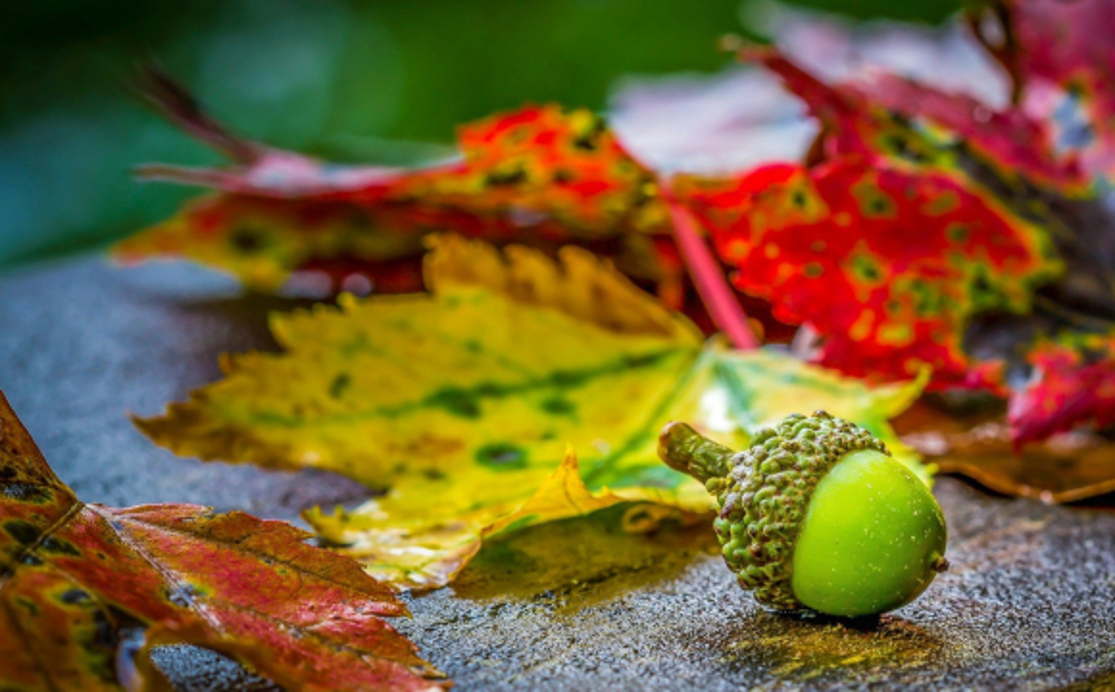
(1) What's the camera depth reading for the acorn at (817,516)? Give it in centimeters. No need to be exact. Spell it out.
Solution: fourteen centimetres
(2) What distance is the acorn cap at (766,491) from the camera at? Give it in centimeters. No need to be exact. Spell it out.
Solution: fourteen centimetres
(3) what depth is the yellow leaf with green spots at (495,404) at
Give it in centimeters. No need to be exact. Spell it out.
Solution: eighteen centimetres
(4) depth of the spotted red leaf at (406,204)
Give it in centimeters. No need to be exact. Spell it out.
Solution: twenty-one centimetres
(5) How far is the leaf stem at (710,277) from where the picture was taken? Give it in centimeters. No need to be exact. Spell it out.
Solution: twenty centimetres
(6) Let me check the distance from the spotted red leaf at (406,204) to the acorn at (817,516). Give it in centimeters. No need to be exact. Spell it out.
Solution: nine centimetres
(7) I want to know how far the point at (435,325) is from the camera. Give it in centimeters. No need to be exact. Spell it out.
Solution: eighteen centimetres
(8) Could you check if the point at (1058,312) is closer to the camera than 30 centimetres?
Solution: yes
